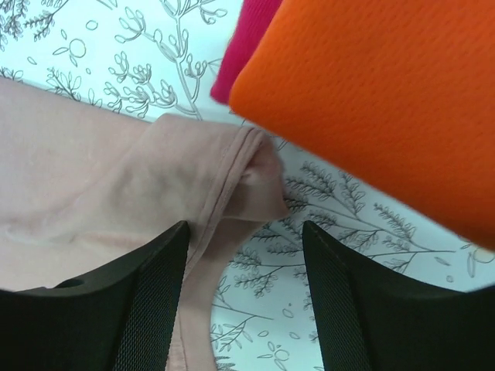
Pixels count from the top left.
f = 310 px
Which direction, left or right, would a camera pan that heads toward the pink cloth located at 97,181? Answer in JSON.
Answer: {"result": "left"}
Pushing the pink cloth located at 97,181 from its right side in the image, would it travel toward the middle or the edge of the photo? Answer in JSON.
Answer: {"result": "the edge"}
